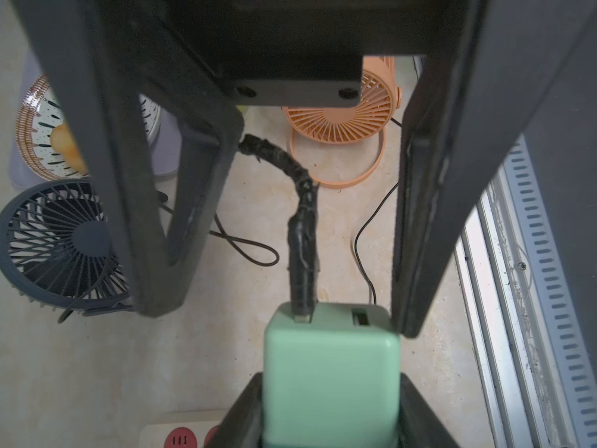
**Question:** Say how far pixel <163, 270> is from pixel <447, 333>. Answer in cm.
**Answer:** Roughly 32.7 cm in a straight line.

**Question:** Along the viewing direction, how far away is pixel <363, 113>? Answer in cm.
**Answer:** 29.0 cm, roughly.

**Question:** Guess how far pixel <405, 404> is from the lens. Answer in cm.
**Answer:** It's 6.8 cm away.

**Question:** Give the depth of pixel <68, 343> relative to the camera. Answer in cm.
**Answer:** Depth: 34.4 cm.

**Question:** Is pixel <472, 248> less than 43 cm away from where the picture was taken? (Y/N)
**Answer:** Y

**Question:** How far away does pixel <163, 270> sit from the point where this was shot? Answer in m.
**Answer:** Depth: 0.072 m.

